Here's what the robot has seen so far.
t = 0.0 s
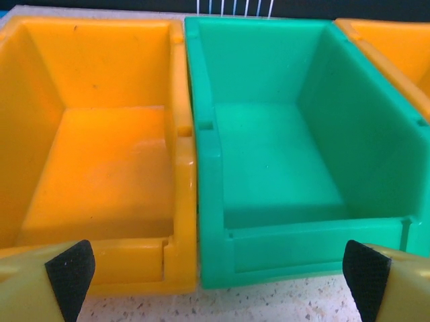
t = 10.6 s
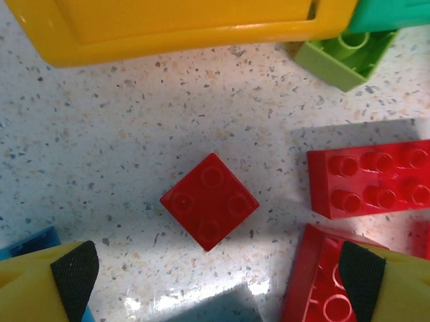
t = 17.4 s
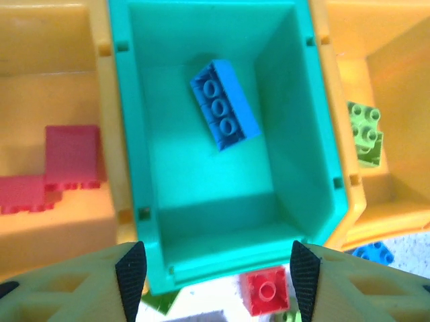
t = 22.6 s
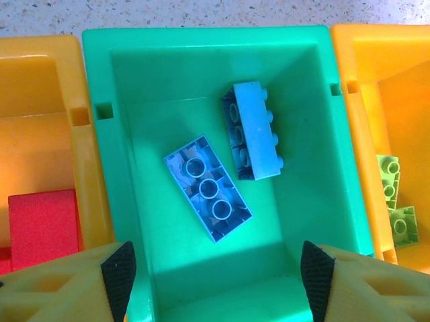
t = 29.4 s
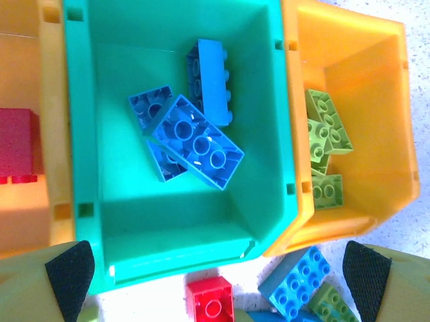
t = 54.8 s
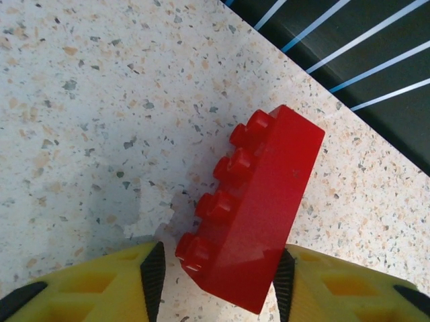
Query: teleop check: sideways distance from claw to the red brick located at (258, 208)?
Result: 1.3 centimeters to the right
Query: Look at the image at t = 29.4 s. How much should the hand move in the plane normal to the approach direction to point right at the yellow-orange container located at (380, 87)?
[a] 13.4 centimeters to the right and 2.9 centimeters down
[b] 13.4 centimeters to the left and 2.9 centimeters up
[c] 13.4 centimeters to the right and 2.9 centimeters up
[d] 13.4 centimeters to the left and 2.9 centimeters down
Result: [c] 13.4 centimeters to the right and 2.9 centimeters up
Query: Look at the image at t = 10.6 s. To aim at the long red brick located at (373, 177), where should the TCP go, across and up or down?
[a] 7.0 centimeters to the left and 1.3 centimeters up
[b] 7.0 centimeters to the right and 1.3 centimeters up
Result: [b] 7.0 centimeters to the right and 1.3 centimeters up
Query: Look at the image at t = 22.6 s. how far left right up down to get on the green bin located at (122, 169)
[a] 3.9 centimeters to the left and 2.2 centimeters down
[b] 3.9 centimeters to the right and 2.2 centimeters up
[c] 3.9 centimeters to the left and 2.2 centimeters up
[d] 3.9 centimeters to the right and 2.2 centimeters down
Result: [c] 3.9 centimeters to the left and 2.2 centimeters up
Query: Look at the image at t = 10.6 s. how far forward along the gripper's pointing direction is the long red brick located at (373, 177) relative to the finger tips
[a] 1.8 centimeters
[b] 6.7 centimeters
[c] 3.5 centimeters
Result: [c] 3.5 centimeters
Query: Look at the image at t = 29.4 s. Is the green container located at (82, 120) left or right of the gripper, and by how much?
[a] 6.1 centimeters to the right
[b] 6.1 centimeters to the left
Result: [b] 6.1 centimeters to the left
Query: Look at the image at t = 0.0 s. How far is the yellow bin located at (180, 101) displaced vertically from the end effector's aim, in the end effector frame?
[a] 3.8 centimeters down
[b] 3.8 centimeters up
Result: [b] 3.8 centimeters up
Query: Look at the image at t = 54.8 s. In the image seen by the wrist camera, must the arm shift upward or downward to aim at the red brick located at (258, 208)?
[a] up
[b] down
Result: [a] up
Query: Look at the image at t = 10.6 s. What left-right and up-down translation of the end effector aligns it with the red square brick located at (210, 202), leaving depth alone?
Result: 0.4 centimeters to the left and 0.7 centimeters up
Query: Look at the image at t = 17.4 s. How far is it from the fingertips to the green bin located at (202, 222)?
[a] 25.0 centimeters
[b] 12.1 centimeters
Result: [b] 12.1 centimeters
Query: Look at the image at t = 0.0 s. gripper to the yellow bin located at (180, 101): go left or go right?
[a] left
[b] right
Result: [a] left
